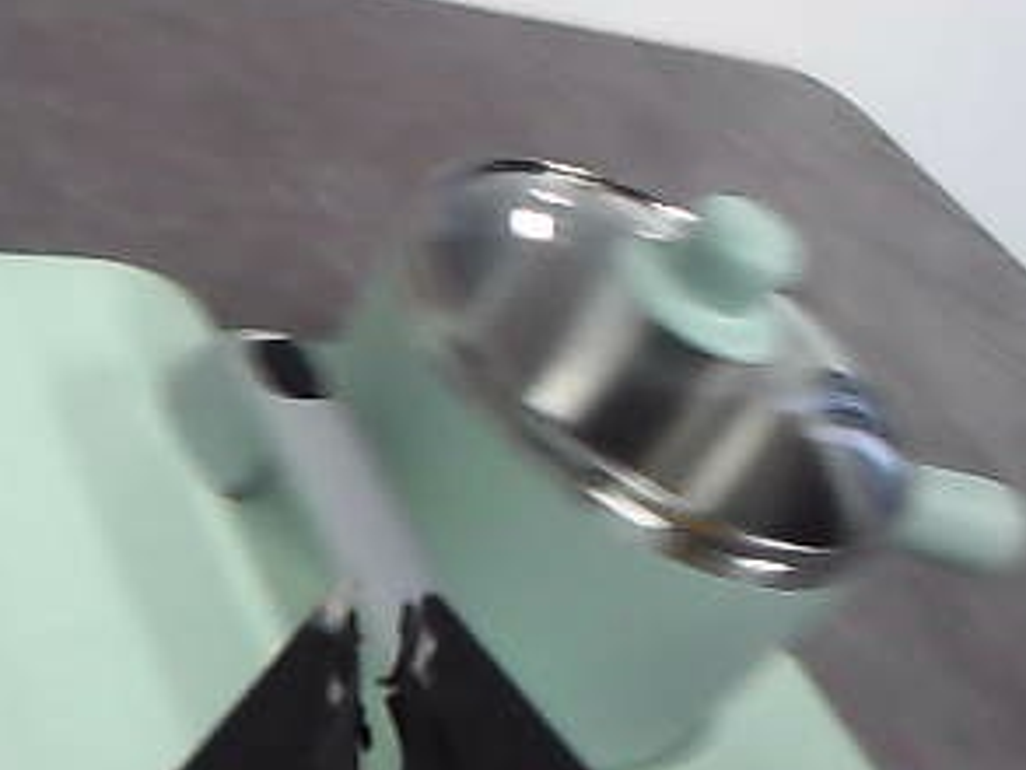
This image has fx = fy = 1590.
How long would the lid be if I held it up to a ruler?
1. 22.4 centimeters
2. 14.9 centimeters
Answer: 2
